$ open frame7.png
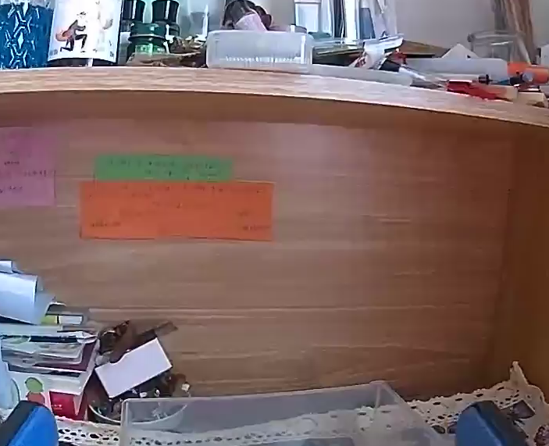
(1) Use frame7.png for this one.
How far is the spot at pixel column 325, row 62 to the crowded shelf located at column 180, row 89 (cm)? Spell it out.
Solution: Eleven centimetres
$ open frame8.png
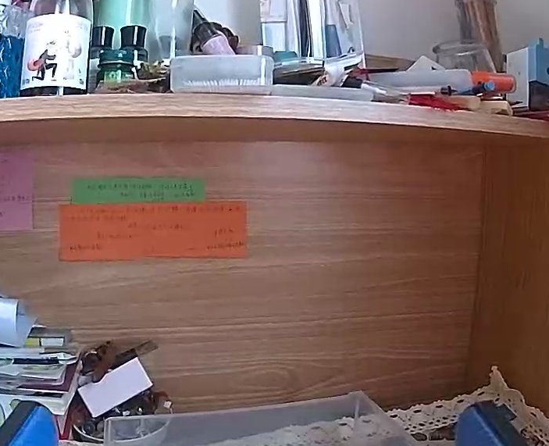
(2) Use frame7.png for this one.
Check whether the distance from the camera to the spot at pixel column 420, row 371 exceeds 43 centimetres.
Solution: Yes
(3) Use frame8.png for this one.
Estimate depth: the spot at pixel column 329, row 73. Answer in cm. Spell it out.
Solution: Thirty-one centimetres
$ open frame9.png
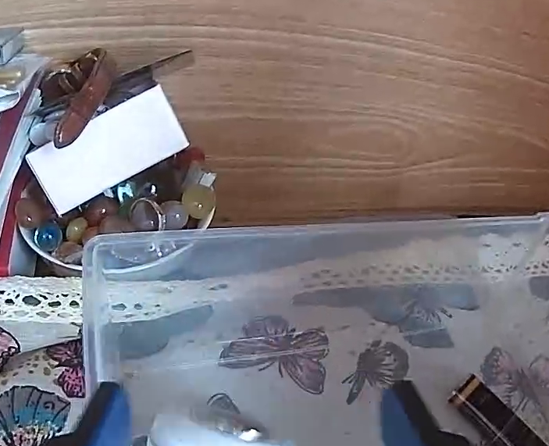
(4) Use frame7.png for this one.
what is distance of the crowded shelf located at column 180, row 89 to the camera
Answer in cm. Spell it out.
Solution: Twenty-eight centimetres
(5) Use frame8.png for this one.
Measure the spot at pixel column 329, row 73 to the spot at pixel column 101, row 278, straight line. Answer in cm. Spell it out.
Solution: Thirty-four centimetres
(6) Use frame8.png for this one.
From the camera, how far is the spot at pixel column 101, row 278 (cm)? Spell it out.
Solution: Fifty-one centimetres
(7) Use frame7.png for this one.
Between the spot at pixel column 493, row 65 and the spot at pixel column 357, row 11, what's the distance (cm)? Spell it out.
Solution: Eighteen centimetres
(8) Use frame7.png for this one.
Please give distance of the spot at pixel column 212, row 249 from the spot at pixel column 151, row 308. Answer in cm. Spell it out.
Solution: Ten centimetres
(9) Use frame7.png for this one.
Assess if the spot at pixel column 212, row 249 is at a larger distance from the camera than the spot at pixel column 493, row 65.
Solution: Yes
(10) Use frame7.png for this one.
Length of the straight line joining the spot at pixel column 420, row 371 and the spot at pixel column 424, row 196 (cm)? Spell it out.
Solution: Twenty-three centimetres
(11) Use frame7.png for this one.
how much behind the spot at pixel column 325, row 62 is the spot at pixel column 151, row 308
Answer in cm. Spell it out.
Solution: Nineteen centimetres
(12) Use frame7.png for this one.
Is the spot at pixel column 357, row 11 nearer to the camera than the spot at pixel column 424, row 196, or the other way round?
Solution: The spot at pixel column 357, row 11
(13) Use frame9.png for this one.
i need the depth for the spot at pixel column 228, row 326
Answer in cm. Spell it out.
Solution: Twenty-five centimetres
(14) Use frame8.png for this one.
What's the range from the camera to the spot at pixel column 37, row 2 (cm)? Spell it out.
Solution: Thirty-one centimetres
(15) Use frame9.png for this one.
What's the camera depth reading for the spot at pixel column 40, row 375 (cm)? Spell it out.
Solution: Twenty centimetres
